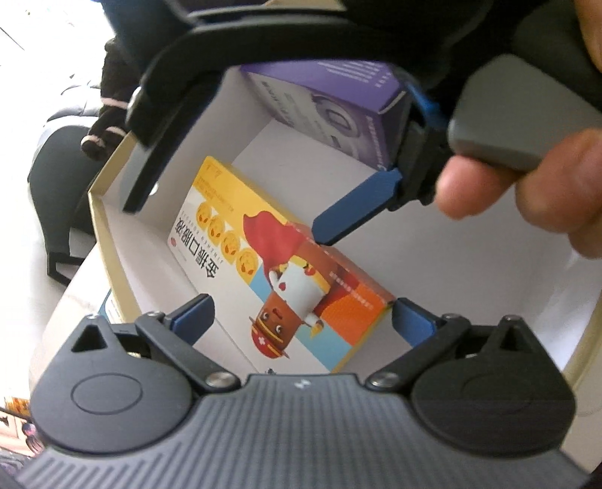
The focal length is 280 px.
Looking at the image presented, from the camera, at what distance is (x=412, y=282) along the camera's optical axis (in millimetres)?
187

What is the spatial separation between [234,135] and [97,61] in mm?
2900

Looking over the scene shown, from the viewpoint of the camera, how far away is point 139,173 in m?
0.073

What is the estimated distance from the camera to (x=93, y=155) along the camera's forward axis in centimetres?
63.0

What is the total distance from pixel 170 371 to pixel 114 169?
242mm

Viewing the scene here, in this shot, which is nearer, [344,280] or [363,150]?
[344,280]

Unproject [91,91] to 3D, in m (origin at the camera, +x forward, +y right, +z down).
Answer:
(1.336, -1.442, -1.001)

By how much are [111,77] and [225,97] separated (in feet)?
2.125

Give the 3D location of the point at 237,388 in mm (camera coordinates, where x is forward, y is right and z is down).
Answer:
(62, -16, 38)

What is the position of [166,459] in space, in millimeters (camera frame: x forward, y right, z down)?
(36, -25, 42)

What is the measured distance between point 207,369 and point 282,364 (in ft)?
0.420

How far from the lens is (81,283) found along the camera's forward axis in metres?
0.333

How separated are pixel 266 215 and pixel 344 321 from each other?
9.3cm

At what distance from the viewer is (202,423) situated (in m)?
0.047

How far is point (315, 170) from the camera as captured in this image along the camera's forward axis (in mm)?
253

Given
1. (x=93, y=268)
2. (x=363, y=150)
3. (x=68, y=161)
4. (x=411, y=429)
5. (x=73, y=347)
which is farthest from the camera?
(x=68, y=161)

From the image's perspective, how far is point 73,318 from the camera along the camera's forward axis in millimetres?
319

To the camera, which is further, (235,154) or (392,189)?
(235,154)

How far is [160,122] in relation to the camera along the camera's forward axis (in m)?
0.064

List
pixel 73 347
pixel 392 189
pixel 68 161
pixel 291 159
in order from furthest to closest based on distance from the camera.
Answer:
pixel 68 161 > pixel 291 159 > pixel 392 189 > pixel 73 347

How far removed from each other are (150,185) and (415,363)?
0.315 ft

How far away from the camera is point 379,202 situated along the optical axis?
0.131 m

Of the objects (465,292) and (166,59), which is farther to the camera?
(465,292)
